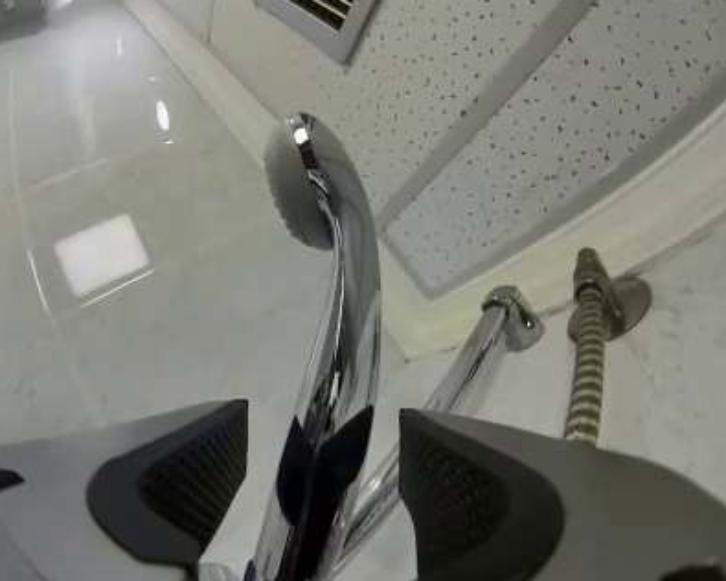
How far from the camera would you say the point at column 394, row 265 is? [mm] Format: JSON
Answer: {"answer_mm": 460}
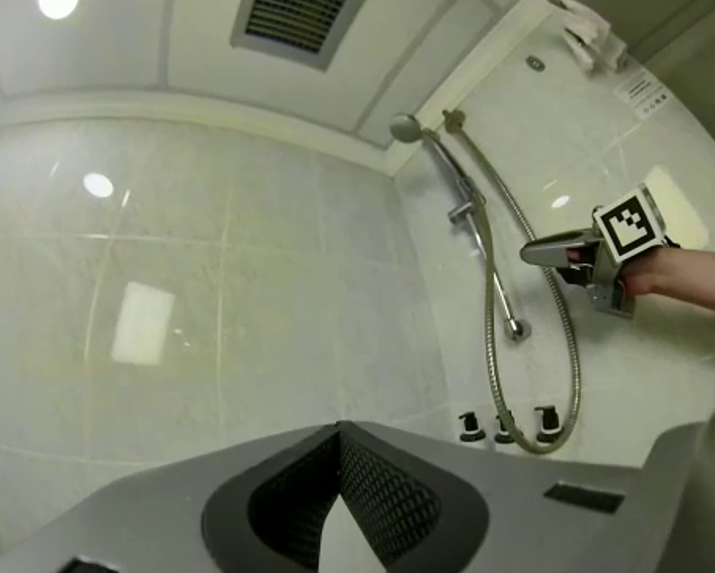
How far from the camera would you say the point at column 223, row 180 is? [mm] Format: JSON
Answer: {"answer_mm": 506}
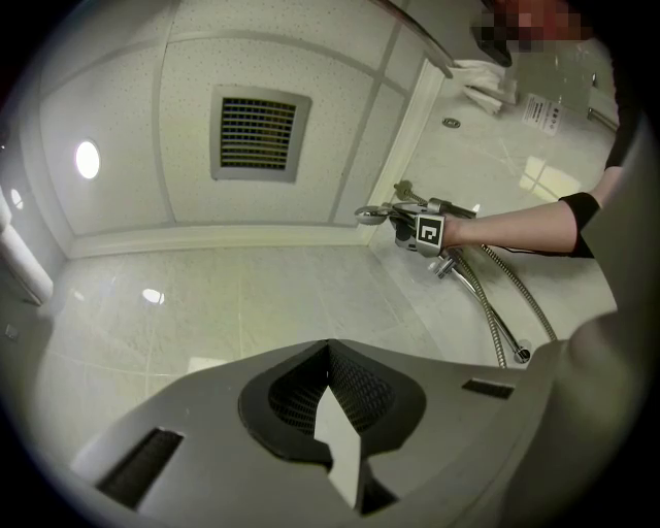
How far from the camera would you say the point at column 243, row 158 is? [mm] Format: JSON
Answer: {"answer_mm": 372}
